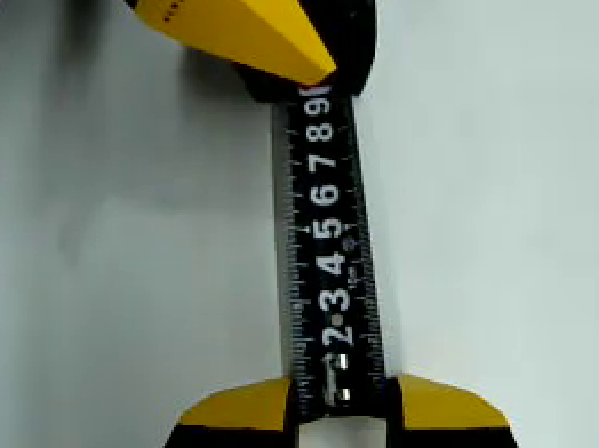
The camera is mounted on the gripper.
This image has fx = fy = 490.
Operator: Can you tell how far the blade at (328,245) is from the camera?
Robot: That's 124 millimetres.
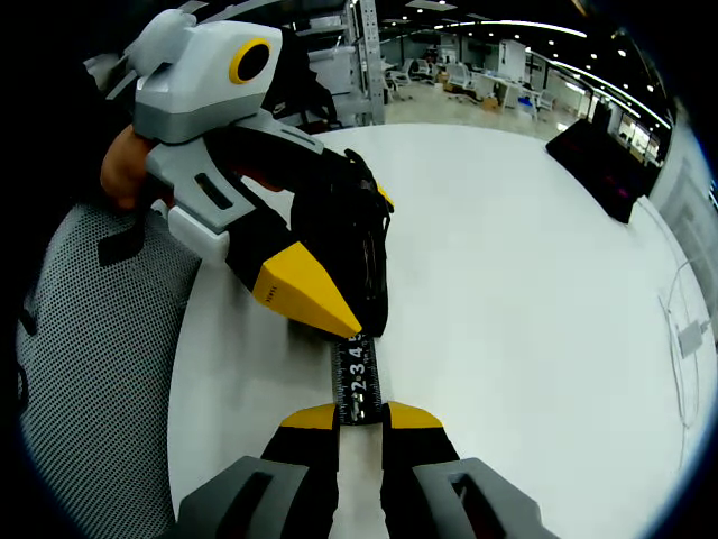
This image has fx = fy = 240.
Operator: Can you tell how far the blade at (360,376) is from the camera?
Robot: That's 116 millimetres.
